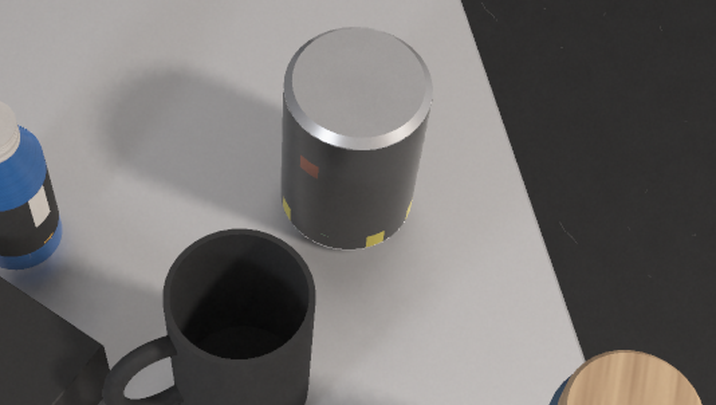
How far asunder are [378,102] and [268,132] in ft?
0.44

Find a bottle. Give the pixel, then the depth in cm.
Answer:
(4, 187), 63.9 cm

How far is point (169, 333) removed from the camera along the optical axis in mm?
590

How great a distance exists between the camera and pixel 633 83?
1.80 metres

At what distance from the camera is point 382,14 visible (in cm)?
81.0

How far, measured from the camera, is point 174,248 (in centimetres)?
71.8

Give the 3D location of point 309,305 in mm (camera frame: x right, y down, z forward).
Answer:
(-22, 46, 591)

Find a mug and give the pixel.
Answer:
(231, 319)

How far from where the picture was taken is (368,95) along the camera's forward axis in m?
0.64

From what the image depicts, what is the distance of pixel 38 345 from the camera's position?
0.63 m

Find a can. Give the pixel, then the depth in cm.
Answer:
(353, 136), 63.1 cm

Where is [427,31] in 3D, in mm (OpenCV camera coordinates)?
(42, -104, 805)

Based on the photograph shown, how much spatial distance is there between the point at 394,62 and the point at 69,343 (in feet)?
0.69

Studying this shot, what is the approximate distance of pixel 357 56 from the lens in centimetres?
65.5

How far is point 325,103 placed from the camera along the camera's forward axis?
64.0 centimetres
